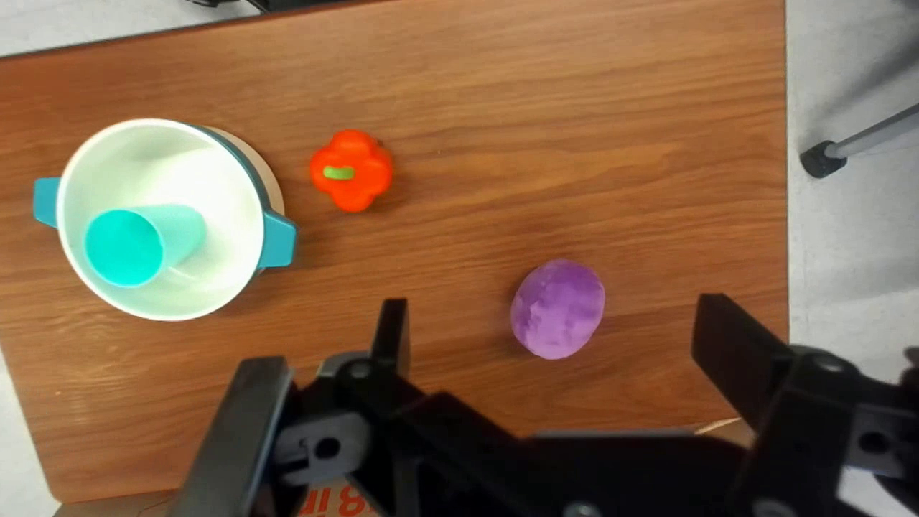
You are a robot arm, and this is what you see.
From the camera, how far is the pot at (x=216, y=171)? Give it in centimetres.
It's roughly 36.8 centimetres from the lens.
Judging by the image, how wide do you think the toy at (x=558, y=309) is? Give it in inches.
About 2.3 inches.
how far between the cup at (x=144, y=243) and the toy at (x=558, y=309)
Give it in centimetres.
That's roughly 26.0 centimetres.
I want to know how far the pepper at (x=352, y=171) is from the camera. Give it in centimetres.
It's roughly 31.5 centimetres from the lens.
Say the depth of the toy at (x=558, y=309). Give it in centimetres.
Depth: 34.9 centimetres.
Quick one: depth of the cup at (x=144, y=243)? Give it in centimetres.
Roughly 31.7 centimetres from the viewpoint.
